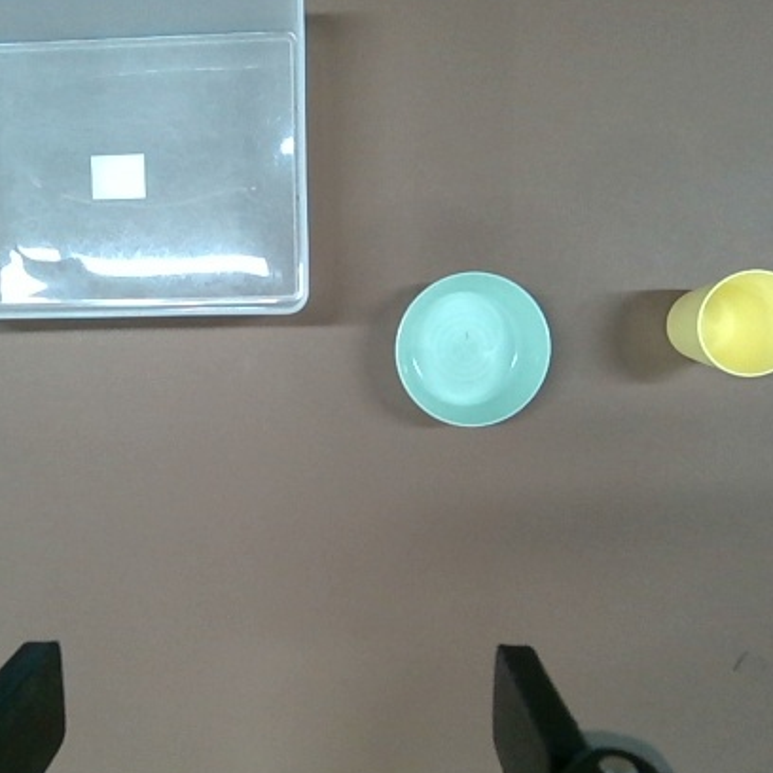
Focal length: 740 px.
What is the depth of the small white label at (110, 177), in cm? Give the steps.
Physical size ≈ 4.5 cm
Endpoints: (91, 177), (144, 177)
Size in pixels = 144 - 91 = 53 px
Depth = focal length · physical size / size in pixels = 740 · 4.5 / 53 = 62.8 cm
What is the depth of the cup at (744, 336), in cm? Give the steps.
Physical size ≈ 8.1 cm
Endpoints: (722, 280), (760, 375)
Size in pixels = √((760 - 722)² + (375 - 280)²) = 102 px
Depth = focal length · physical size / size in pixels = 740 · 8.1 / 102 = 58.8 cm
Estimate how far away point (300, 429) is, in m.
0.627
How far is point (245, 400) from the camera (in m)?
0.627
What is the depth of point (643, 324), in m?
0.606
